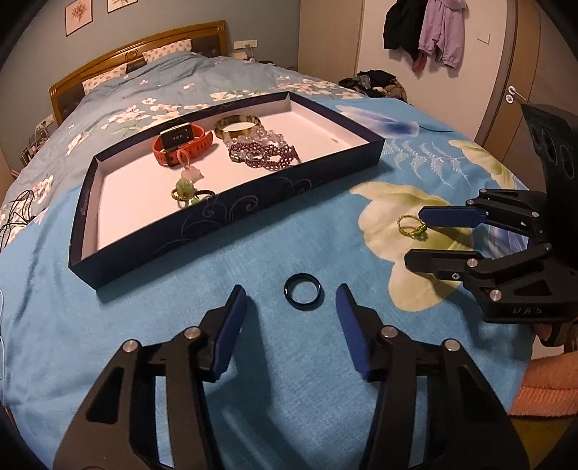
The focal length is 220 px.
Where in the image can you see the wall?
(480, 60)

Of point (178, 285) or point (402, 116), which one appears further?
point (402, 116)

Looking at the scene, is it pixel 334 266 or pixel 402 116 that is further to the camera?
pixel 402 116

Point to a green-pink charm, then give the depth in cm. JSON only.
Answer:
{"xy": [185, 186], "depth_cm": 17.4}

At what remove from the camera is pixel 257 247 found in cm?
15.0

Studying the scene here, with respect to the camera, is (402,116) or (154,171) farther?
(402,116)

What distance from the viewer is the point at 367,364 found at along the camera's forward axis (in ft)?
0.205

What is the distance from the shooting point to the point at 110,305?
4.38 inches

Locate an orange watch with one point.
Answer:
[182,142]

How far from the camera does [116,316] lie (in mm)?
107

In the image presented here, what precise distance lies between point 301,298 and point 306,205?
7.7cm

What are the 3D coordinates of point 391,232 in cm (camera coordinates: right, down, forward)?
(7.8, -0.1, 16.2)

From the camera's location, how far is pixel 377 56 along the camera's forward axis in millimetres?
1272

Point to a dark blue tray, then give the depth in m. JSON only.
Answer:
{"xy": [224, 215], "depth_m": 0.151}

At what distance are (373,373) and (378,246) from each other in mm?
106

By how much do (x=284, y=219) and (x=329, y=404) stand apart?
127mm

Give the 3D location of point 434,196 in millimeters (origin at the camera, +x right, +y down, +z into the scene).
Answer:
(147, -38, 193)

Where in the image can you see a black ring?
(304, 295)

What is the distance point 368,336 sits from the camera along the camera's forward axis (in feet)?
0.244

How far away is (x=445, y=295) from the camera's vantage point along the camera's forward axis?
4.99 inches

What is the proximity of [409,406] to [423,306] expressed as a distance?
0.099 m

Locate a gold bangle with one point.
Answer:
(236, 124)

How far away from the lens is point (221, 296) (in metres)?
0.126
